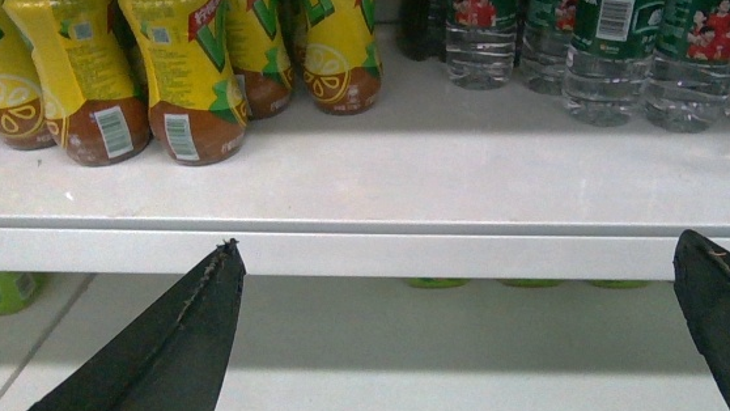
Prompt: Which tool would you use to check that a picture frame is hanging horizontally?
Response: A spirit level

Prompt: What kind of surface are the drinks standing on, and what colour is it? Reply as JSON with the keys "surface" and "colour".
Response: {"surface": "shelf", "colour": "white"}

Prompt: gripper to the lemon tea bottles at (175, 18): go left or go right? Tell me briefly.
Response: Left!

Prompt: Teleop check — nudging the hand 12 inches forward, would it still be short of the lemon tea bottles at (175, 18)? Reply YES or NO.
Response: NO

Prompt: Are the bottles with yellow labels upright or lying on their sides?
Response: They are standing upright.

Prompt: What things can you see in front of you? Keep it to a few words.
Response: Yellow-labelled drink bottles, clear green-labelled bottles, white shelves

